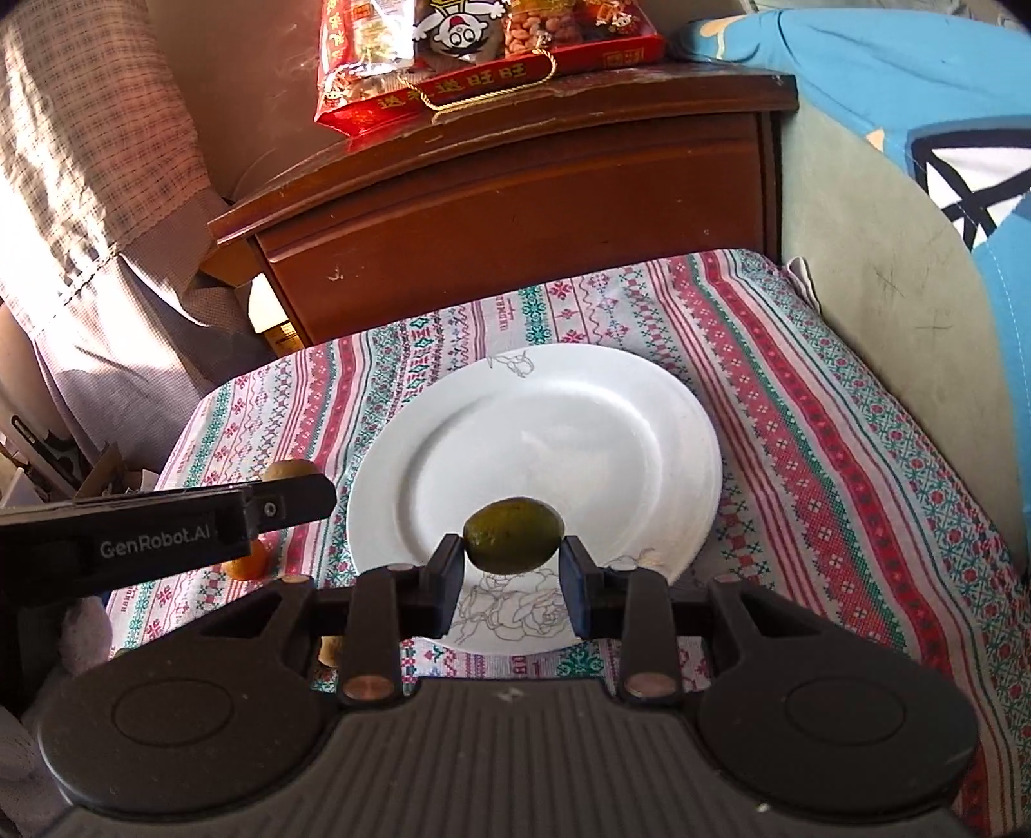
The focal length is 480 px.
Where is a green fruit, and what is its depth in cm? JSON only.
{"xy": [513, 534], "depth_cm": 13.9}
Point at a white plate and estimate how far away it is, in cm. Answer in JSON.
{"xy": [592, 432], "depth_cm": 26.9}
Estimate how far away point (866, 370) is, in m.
0.238
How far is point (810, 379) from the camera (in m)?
0.246
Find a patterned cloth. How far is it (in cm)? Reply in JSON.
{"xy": [843, 510], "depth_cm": 18.6}
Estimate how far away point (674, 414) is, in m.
0.251
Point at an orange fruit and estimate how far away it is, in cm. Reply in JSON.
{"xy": [252, 571], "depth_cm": 25.4}
